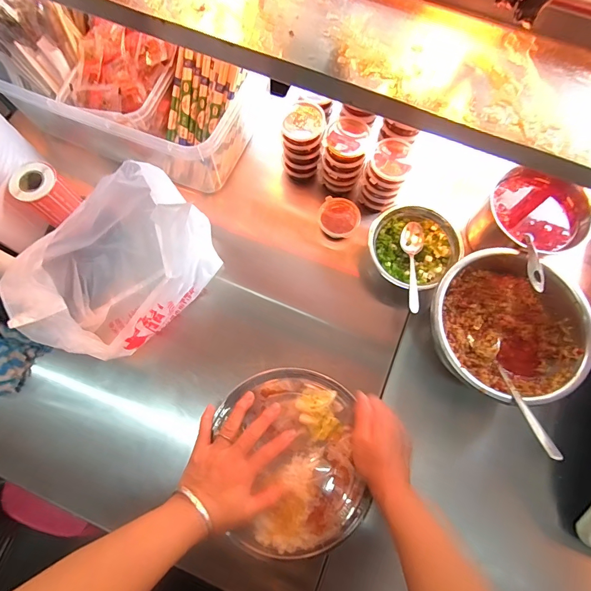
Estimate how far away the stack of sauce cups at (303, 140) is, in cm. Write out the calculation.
Opposite edges: (308, 102), (293, 179)
Real span across the view: about 12.3 cm
Span in pixels = sqrt((308 - 293)^2 + (179 - 102)^2) = 78 px
Focal length: about 370 px
Depth = focal length * real span / span in pixels = 370 * 12.3 / 78 = 58.3 cm
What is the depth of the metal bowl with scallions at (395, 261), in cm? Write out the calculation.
Opposite edges: (368, 247), (463, 247)
Real span across the view: about 14.0 cm
Span in pixels = 463 - 368 = 95 px
Depth = focal length * real span / span in pixels = 370 * 14.0 / 95 = 54.5 cm
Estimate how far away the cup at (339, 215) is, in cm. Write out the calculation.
Opposite edges: (339, 197), (339, 239)
Real span across the view: about 6.5 cm
Span in pixels = 239 - 197 = 42 px
Depth = focal length * real span / span in pixels = 370 * 6.5 / 42 = 57.3 cm
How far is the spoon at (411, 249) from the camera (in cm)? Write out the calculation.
Opposite edges: (411, 221), (411, 313)
Real span across the view: about 12.9 cm
Span in pixels = 313 - 221 = 92 px
Depth = focal length * real span / span in pixels = 370 * 12.9 / 92 = 51.9 cm
